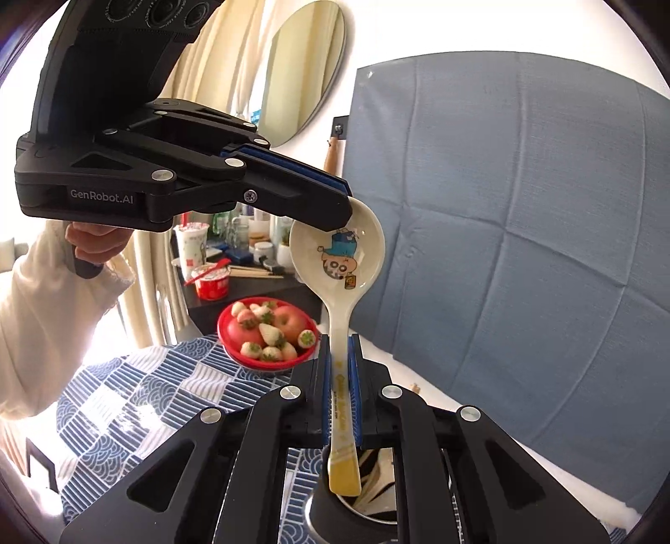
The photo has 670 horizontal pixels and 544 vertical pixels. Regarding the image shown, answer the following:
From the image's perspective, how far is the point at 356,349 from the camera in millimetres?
103

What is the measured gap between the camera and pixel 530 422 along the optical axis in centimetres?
27.5

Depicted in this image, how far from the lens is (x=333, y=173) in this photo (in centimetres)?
56.8

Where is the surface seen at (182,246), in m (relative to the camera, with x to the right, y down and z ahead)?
(-0.351, -0.075, 0.522)

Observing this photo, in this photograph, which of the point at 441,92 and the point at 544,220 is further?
the point at 441,92

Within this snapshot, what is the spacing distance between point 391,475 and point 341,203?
219mm

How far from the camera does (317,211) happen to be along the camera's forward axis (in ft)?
0.33

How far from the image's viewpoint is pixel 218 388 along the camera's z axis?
1.195ft

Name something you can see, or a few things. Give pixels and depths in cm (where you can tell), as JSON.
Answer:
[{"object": "utensil holder", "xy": [356, 509]}, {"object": "spoon", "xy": [338, 268], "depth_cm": 11.9}]

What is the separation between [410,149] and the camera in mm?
403

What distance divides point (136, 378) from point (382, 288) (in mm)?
505

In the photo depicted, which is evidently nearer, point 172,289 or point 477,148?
point 477,148

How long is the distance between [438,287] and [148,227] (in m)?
0.41

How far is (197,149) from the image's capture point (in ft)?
0.34

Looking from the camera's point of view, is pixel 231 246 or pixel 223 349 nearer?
pixel 223 349

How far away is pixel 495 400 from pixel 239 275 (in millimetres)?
630

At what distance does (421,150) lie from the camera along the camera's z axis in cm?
38.6

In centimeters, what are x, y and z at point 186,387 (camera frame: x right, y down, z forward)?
(-24.6, 18.1, 35.0)
